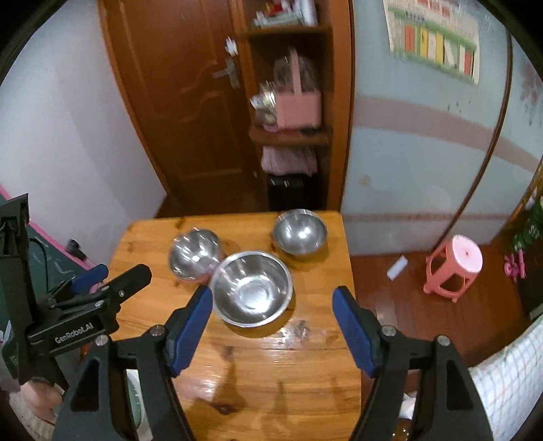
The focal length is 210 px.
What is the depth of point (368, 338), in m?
0.077
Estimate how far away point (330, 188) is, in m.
0.754
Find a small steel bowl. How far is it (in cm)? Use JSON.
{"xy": [300, 233], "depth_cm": 44.0}
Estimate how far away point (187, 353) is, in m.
0.079
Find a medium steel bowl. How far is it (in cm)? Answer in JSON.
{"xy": [195, 253], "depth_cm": 43.3}
